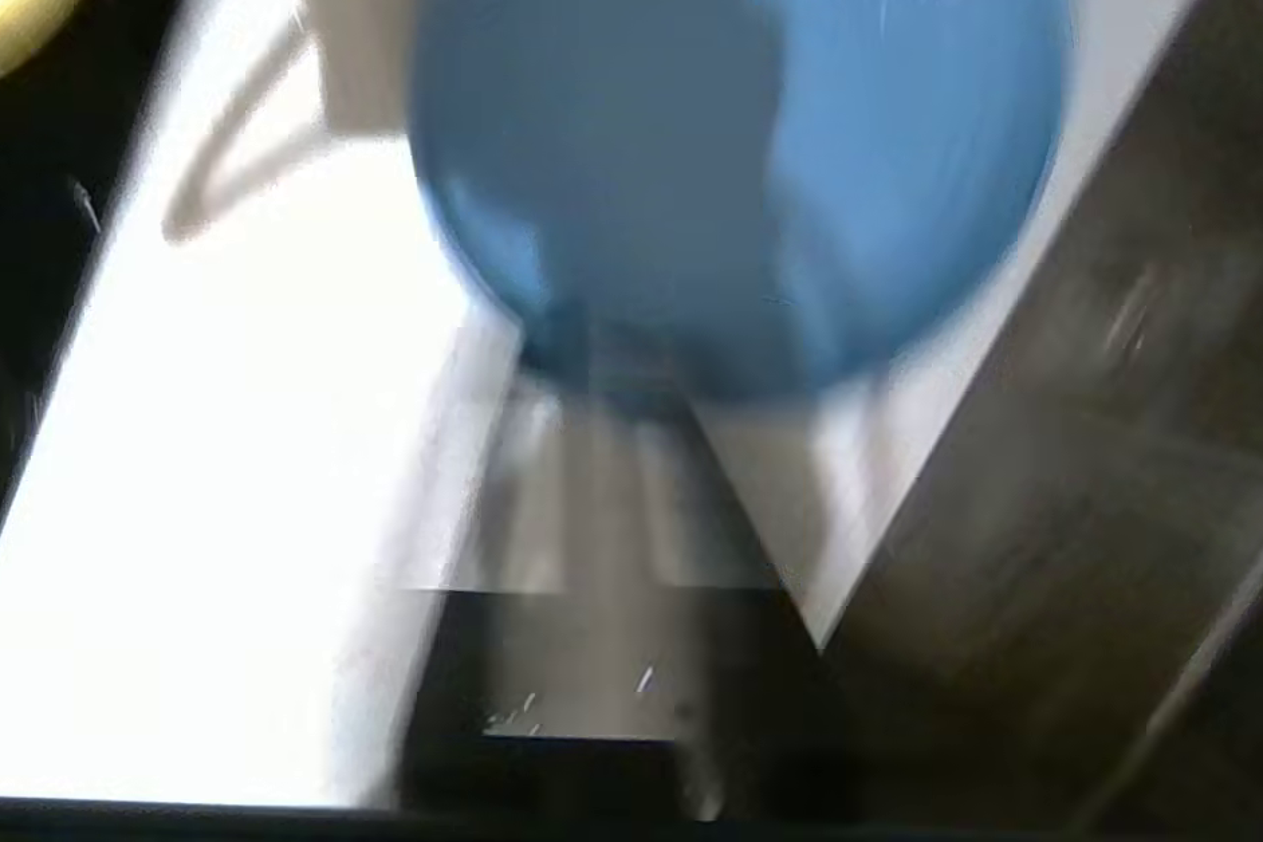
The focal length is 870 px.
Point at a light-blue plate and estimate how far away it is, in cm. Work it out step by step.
Pixel: (744, 59)
Opposite edges: (410, 138), (1057, 138)
Size in pixels = 1057 - 410 = 647 px
True size ≈ 20.1 cm
Distance = focal length · true size / size in pixels = 870 · 20.1 / 647 = 27.0 cm
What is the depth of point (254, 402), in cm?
26.6
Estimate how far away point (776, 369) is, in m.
0.287
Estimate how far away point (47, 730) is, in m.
0.278
